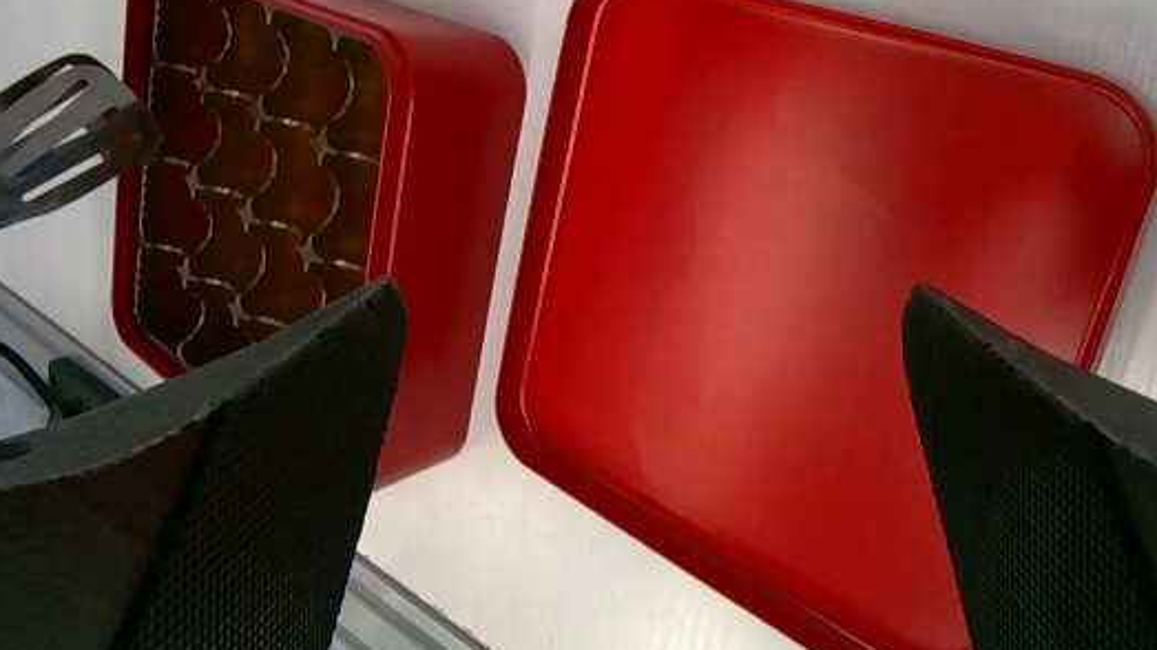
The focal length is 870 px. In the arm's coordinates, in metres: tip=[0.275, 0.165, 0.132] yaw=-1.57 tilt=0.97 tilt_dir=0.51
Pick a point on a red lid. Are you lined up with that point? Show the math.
Red lid: pixel (841, 315)
Spot straight below the gripper: (897, 243)
Offset right in the picture ≈ -0.017 m
Offset up in the picture ≈ -0.023 m
Picture right, in the arm's axes = (cos(yaw), sin(yaw)) = (cos(-1.57), sin(-1.57)) = (0.001, -1.000)
Picture up, in the arm's axes = (-sin(yaw), cos(yaw)) = (1.000, 0.001)
Move = offset right · picture right + offset up · picture up = -0.017 · (0.001, -1.000) + (-0.023) · (1.000, 0.001) = (-0.023, 0.017) m
Target = tip + move = (0.275, 0.165) + (-0.023, 0.017) = (0.252, 0.182) m
Distance to move = √((-0.023)² + 0.017²) = 0.029 m
Lined up (within 0.02 m)? 0.029 ≥ 0.02, so no
